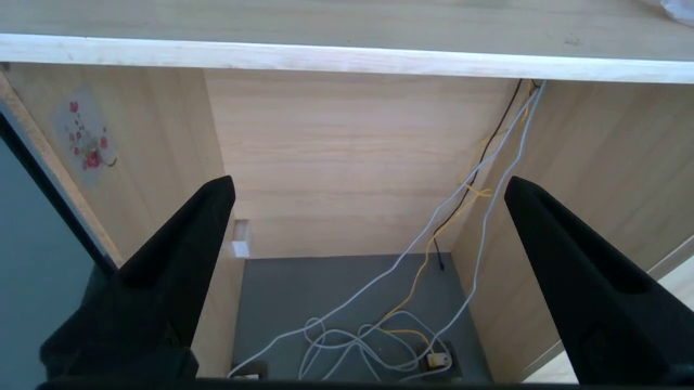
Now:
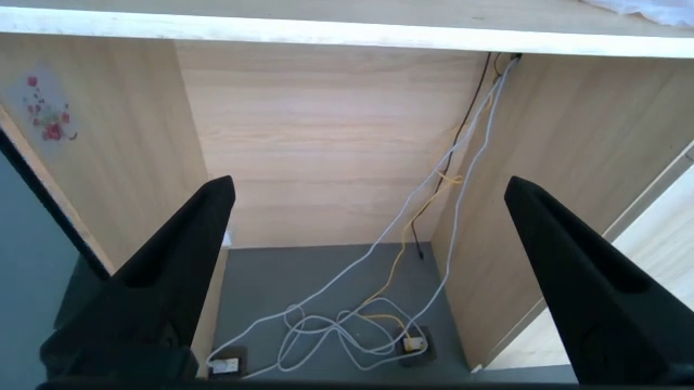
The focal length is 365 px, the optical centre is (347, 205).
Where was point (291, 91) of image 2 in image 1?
[318, 102]
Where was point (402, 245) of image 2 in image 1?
[425, 257]
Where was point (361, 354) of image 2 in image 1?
[384, 371]
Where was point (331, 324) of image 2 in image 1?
[352, 339]
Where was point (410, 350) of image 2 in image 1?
[434, 366]
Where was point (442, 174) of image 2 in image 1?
[469, 186]
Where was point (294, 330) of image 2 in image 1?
[315, 345]
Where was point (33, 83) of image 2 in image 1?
[74, 109]
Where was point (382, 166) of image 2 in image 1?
[407, 177]
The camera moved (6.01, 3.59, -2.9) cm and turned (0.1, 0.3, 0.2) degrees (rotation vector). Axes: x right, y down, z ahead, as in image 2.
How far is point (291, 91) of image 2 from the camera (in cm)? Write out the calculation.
In image 1: (318, 102)
Lens distortion: small
Without the rotation = (318, 102) rotated by (-0.1, -0.3, -0.2) degrees = (316, 103)
Disparity in x = 316 - 291 = 25 px
Pixels from centre = 316 - 347 = -31 px
Depth = (focal length * move right - pixels from centre * move ahead) / disparity = (365 * 6.01 - (-31) * (-2.9)) / 25 = (2193.65 - 89.9) / 25 = 2103.75 / 25 = 84.2 cm
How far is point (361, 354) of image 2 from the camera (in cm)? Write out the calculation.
In image 1: (384, 371)
Lens distortion: small
Without the rotation = (384, 371) rotated by (-0.1, -0.3, -0.2) degrees = (383, 372)
Disparity in x = 383 - 361 = 22 px
Pixels from centre = 383 - 347 = 36 px
Depth = (focal length * move right - pixels from centre * move ahead) / disparity = (365 * 6.01 - 36 * (-2.9)) / 22 = (2193.65 - (-104.4)) / 22 = 2298.05 / 22 = 104.5 cm
